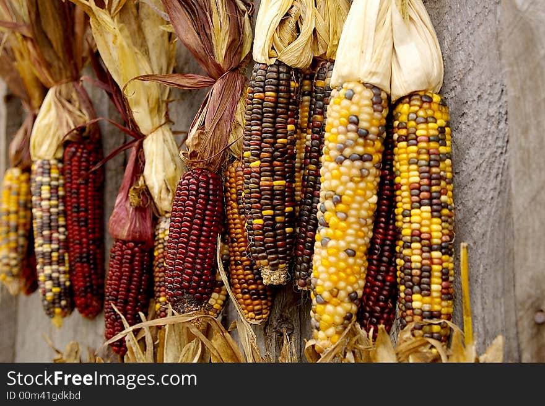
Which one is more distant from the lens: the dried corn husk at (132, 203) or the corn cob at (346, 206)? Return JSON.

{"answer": "dried corn husk"}

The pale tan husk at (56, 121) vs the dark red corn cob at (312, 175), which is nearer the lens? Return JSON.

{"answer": "dark red corn cob"}

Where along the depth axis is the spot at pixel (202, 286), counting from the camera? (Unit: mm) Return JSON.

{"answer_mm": 679}

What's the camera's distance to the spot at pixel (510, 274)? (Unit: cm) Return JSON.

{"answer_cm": 57.6}

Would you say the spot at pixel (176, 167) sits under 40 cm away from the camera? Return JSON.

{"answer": false}

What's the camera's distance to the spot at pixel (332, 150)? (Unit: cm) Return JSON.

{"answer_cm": 59.2}

